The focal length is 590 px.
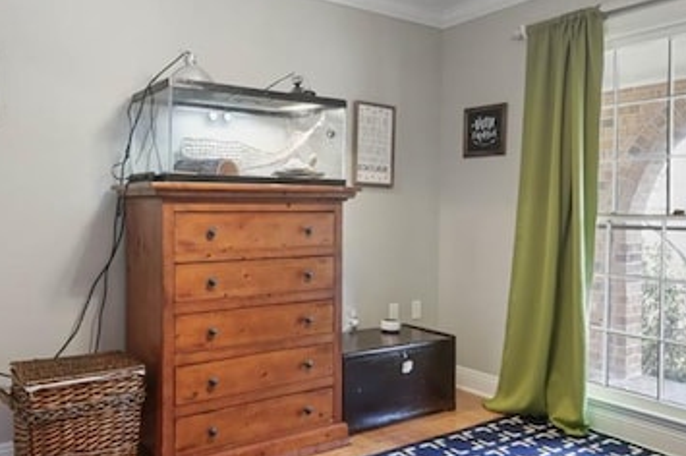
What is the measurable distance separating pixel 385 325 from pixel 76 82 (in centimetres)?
196

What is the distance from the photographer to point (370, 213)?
3443 mm

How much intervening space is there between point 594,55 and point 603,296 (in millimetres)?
1163

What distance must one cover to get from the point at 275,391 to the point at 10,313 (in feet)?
3.65

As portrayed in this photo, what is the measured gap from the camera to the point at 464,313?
3586 mm

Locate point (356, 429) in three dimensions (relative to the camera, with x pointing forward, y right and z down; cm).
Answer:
(278, 5, 95)

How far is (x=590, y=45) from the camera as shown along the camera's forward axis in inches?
114

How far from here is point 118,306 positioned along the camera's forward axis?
2.50 m

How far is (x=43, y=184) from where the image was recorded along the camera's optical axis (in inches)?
90.8

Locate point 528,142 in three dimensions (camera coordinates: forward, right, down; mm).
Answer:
(3122, 930, -437)

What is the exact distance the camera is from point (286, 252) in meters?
2.46

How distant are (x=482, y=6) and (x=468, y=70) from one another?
0.35 m

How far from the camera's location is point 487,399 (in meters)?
3.36

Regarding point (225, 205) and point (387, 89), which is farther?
point (387, 89)

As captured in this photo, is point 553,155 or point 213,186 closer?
point 213,186

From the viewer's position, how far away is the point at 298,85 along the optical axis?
8.94 feet

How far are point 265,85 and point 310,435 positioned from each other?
1.70m

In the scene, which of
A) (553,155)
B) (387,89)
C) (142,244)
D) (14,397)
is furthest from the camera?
(387,89)

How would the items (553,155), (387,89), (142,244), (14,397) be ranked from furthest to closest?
(387,89) > (553,155) > (142,244) > (14,397)

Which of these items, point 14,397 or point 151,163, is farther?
point 151,163

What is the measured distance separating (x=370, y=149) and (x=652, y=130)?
138cm

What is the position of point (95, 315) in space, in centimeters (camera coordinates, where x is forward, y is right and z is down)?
(245, -107, 38)

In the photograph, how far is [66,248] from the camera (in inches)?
93.3
